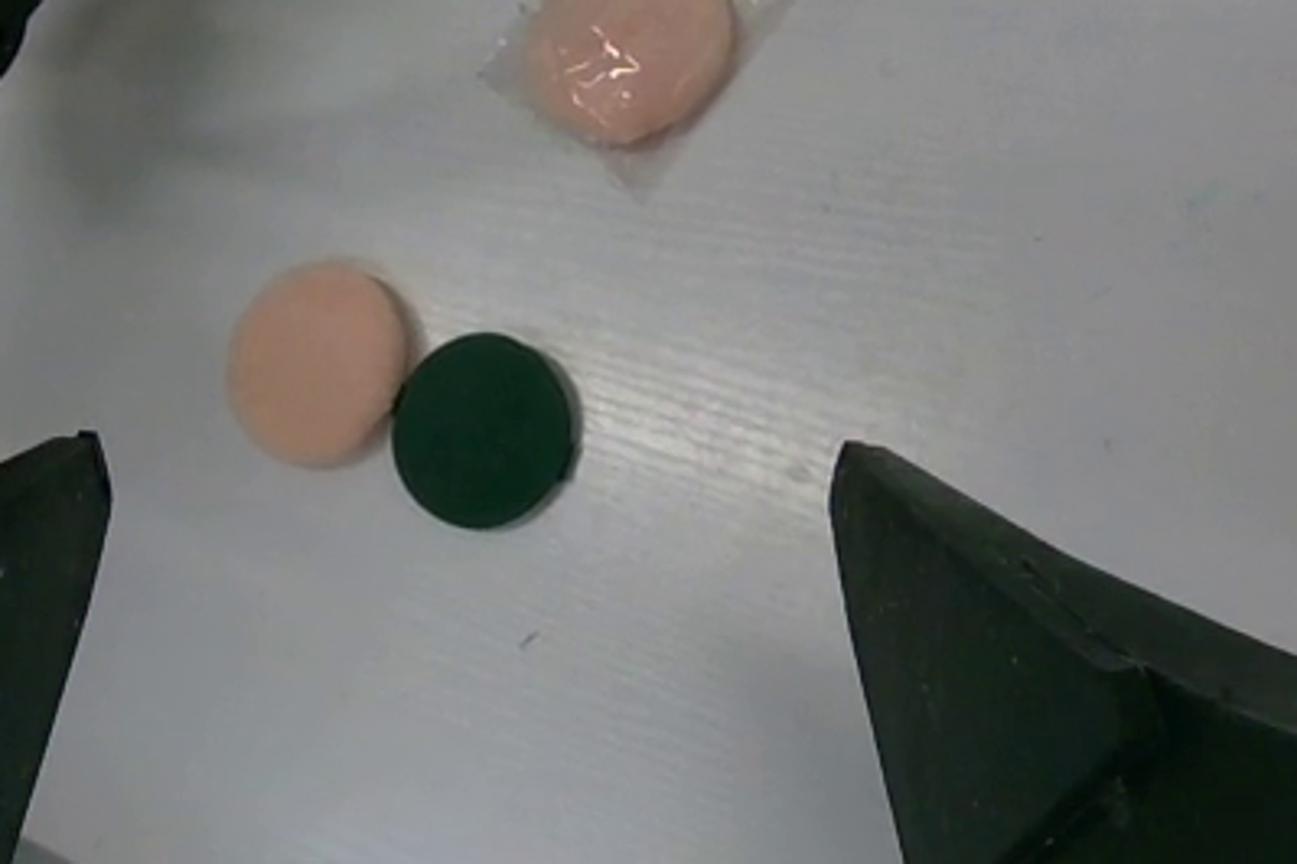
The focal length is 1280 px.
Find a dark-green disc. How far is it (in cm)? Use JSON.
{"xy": [487, 435], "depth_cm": 34.3}
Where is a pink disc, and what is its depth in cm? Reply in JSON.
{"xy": [627, 40], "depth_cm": 34.8}
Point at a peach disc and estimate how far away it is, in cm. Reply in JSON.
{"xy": [324, 360], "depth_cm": 36.8}
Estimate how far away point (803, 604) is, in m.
0.308
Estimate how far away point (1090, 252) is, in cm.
30.0
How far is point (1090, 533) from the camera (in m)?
0.287
